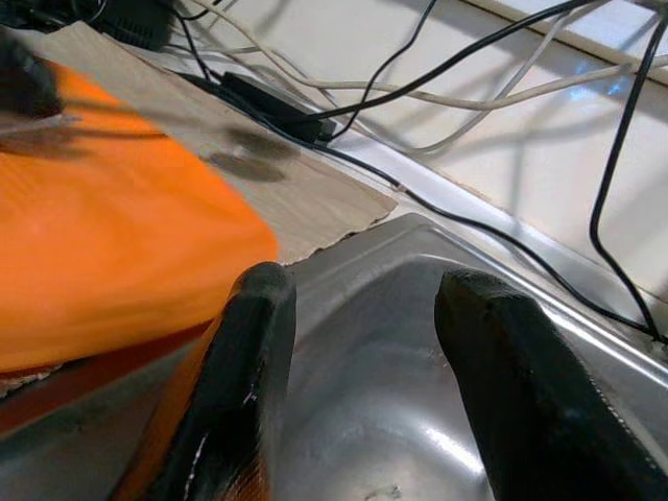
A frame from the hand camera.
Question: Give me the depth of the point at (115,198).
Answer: The camera is 0.176m from the point at (115,198).

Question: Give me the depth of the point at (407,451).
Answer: The camera is 0.364m from the point at (407,451).

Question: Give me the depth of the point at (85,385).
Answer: The camera is 0.096m from the point at (85,385).

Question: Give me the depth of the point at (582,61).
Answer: The camera is 0.385m from the point at (582,61).

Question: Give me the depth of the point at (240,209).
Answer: The camera is 0.213m from the point at (240,209).

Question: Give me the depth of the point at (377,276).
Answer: The camera is 0.260m from the point at (377,276).

